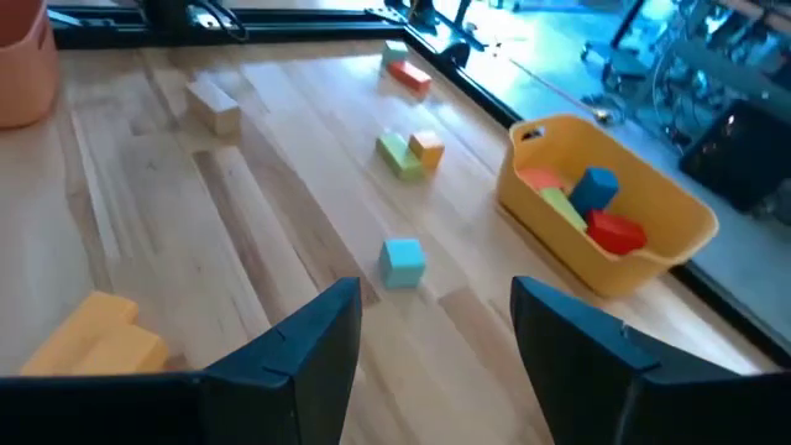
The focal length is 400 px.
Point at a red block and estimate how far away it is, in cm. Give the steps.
Position in the image: (616, 233)
Edges: (588, 226), (645, 243)
Span in the image = sqrt((645 - 588)**2 + (243 - 226)**2) = 59 px
Real span ~ 6.2 cm
Distance from the camera = focal length * real span / span in the image = 400 * 6.2 / 59 = 42.0 cm
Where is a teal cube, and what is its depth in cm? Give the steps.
Position in the image: (402, 258)
Edges: (402, 239), (402, 287)
Span in the image = 287 - 239 = 48 px
Real span ~ 4.1 cm
Distance from the camera = focal length * real span / span in the image = 400 * 4.1 / 48 = 34.2 cm
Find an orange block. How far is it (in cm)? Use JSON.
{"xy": [402, 69], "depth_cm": 59.7}
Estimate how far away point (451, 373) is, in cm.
30.2
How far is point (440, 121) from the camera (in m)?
0.552
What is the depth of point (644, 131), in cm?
267.1
